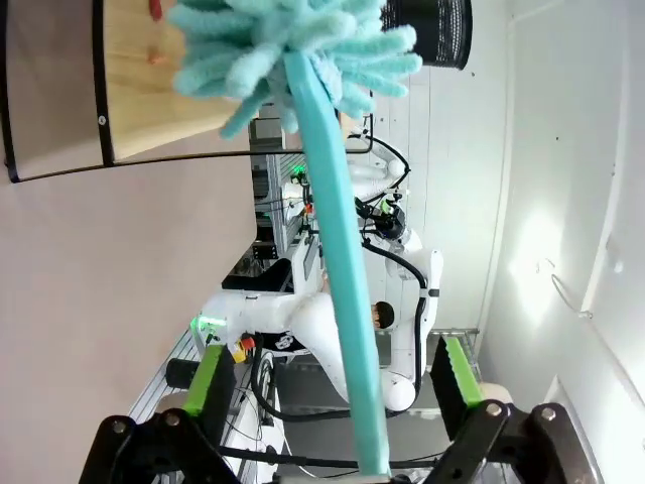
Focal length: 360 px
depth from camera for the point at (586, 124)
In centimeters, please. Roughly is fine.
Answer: 208
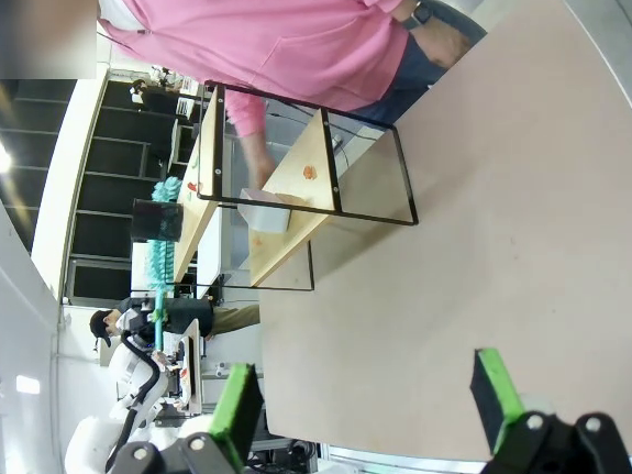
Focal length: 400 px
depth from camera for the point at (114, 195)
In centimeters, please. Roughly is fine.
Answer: 421
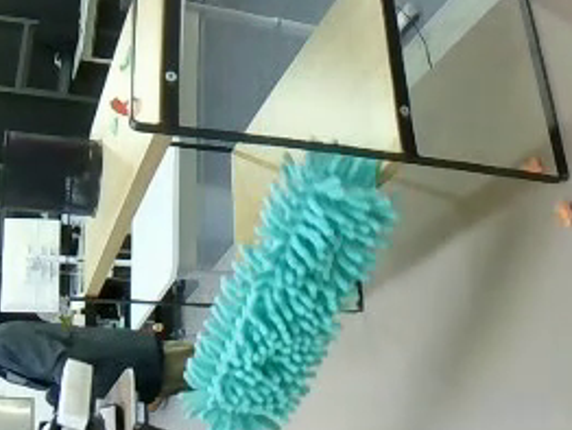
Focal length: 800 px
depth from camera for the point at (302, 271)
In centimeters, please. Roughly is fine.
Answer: 59
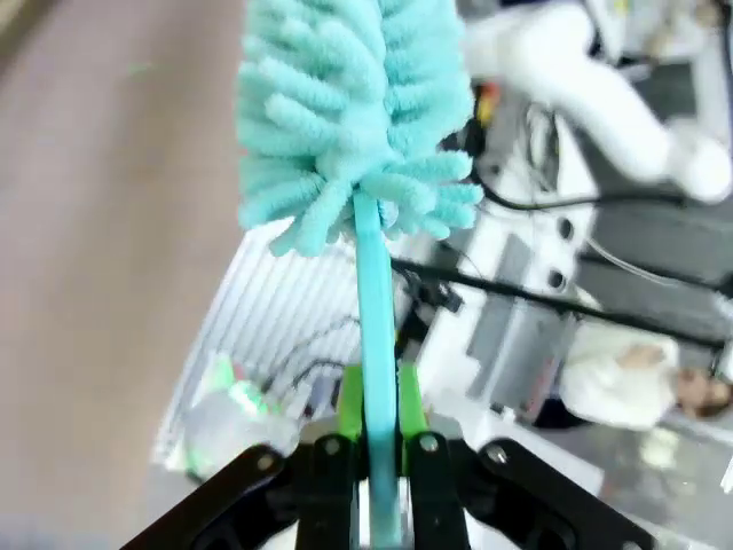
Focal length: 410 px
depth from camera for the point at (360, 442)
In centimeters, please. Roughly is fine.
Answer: 11
